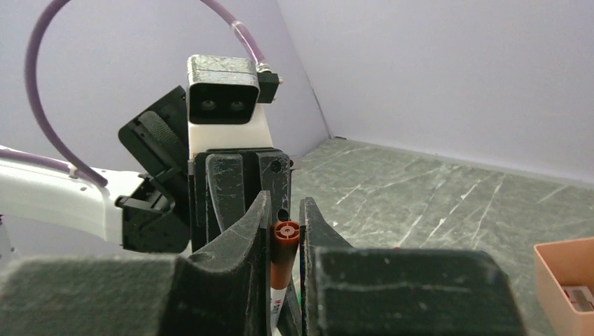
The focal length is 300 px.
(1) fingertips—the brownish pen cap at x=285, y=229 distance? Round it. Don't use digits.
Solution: one inch
